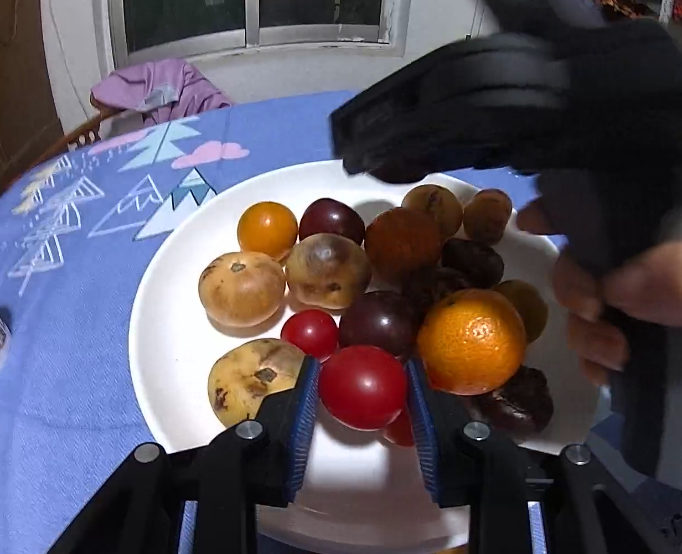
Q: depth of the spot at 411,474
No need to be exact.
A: Depth: 13 cm.
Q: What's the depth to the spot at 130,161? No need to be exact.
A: Somewhere near 34 cm.
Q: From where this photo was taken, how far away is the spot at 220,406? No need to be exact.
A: Around 11 cm.
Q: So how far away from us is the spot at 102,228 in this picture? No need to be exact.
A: Depth: 26 cm.
